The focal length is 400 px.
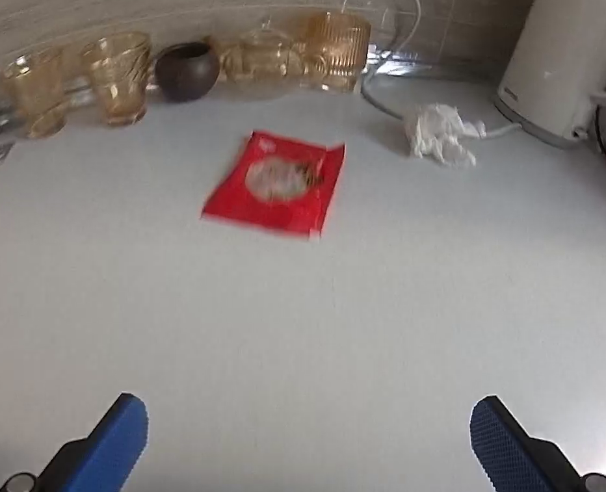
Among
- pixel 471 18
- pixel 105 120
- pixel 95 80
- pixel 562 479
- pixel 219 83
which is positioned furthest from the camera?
pixel 471 18

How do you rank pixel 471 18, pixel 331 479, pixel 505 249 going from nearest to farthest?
pixel 331 479 < pixel 505 249 < pixel 471 18

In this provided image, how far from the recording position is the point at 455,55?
547 millimetres

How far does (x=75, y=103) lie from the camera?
1.336ft

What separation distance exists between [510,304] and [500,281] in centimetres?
2.1

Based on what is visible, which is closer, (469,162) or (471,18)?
(469,162)

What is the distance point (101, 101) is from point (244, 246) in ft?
0.81

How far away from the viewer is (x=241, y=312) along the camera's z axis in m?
0.25

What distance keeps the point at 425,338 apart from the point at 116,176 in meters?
0.29

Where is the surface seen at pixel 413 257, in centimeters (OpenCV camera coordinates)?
(8.2, 0.7, 29.2)

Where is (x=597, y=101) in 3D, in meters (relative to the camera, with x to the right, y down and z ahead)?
(0.378, -0.202, 0.394)

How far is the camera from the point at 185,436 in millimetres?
189

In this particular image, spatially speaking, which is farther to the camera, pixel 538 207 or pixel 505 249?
pixel 538 207

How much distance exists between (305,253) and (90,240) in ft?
0.54

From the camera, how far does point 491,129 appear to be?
0.46 m

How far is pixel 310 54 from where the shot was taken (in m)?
0.44

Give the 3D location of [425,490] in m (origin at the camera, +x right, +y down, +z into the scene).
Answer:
(0.066, 0.129, 0.178)

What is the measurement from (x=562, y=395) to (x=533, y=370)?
0.096ft

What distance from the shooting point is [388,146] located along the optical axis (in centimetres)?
39.4

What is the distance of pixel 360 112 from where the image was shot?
1.440 feet

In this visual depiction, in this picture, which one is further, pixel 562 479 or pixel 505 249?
pixel 505 249

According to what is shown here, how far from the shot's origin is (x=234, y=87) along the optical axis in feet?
1.43

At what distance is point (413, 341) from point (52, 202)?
1.034 feet
